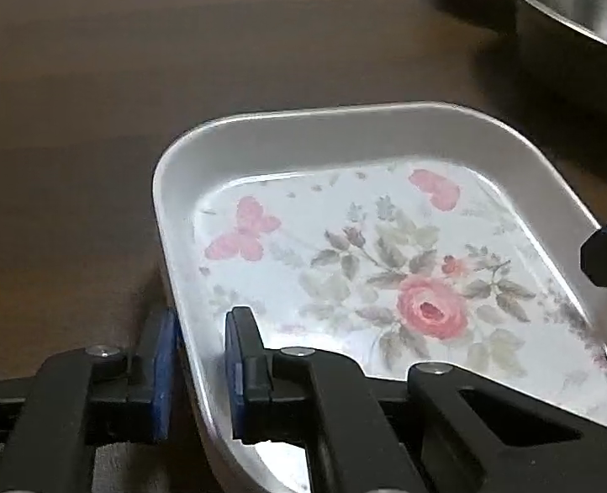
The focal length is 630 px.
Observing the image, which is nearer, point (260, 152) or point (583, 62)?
point (260, 152)

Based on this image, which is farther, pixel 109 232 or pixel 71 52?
pixel 71 52

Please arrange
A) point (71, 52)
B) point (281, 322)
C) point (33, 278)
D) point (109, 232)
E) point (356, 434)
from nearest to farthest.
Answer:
point (356, 434) → point (281, 322) → point (33, 278) → point (109, 232) → point (71, 52)

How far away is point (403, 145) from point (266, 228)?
0.068 m

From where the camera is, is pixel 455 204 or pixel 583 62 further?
pixel 583 62

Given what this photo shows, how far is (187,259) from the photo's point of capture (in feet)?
0.596

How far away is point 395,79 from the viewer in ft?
1.060

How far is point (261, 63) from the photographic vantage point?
31.9cm

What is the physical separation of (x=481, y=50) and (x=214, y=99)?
0.588 ft

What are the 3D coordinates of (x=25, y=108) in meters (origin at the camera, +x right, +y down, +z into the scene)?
(-0.130, -0.064, 0.270)

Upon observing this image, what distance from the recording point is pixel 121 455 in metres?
0.160

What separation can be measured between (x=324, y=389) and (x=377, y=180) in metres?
0.143

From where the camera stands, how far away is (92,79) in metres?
0.292

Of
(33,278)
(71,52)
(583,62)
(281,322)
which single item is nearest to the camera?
(281,322)

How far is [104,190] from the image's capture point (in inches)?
9.27

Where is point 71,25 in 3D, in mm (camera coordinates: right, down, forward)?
(-135, -129, 334)

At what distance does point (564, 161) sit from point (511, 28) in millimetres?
156

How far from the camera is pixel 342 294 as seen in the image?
195 mm

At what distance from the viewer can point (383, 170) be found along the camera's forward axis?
230 mm

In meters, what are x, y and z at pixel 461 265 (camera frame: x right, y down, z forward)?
(0.054, 0.007, 0.212)

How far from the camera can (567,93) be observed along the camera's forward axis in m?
0.309

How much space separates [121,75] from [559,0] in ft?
0.911
